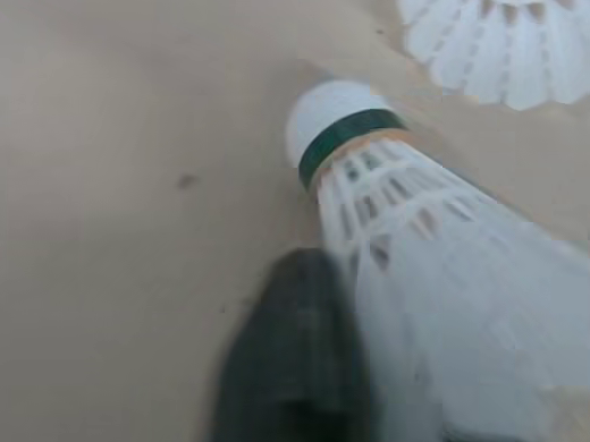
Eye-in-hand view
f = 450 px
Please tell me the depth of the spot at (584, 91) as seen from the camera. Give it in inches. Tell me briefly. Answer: Approximately 5.0 inches.
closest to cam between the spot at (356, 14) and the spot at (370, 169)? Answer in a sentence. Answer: The spot at (370, 169) is closer.
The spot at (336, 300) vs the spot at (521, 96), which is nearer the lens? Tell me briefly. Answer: Closer: the spot at (336, 300)
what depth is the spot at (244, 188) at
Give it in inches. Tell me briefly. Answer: Looks like 4.4 inches.
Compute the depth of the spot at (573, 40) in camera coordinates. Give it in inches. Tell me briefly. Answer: 4.9 inches or so.
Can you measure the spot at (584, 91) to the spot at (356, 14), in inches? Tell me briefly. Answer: About 2.8 inches, straight-line.
